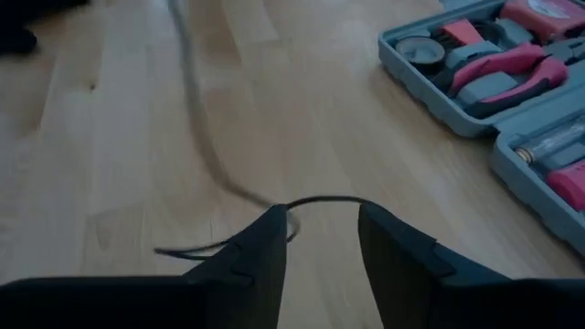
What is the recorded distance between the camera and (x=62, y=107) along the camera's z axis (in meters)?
0.25

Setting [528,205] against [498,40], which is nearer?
[528,205]

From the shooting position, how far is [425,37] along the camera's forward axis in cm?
26.0

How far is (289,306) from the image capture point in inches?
6.28

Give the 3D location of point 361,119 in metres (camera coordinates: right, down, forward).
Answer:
(0.053, -0.037, 0.234)

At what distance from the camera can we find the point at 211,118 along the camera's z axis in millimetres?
238

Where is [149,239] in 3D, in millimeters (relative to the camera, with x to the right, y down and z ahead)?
(-89, 45, 182)

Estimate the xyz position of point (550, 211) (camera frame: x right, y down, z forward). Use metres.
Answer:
(0.147, 0.026, 0.168)

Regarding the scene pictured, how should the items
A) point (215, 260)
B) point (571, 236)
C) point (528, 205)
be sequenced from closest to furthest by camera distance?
1. point (215, 260)
2. point (571, 236)
3. point (528, 205)

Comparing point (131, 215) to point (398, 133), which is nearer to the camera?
point (131, 215)

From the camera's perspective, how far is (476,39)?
0.862 feet

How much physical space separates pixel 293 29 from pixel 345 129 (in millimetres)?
141

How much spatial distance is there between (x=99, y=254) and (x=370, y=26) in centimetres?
30.7

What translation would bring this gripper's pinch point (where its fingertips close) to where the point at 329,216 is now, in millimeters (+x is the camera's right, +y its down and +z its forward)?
(12, 13, 79)

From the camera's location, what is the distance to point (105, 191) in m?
0.20

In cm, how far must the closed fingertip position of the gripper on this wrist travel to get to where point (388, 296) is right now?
3.7

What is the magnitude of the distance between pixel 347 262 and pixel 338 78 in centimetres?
16.1

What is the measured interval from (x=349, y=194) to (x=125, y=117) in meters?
0.19

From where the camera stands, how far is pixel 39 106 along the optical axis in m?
0.25

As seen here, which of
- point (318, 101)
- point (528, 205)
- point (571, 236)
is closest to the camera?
point (571, 236)

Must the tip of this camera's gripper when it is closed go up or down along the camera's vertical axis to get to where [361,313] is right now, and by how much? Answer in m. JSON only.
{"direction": "down", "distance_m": 0.059}

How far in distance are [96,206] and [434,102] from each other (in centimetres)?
24.7

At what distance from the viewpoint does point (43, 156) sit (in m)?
0.22

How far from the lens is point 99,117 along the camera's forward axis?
0.24m

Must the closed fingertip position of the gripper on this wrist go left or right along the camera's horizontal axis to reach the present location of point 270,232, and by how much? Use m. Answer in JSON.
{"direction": "left", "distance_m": 0.017}

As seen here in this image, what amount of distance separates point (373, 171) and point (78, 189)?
204 millimetres

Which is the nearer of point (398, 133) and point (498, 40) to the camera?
point (398, 133)
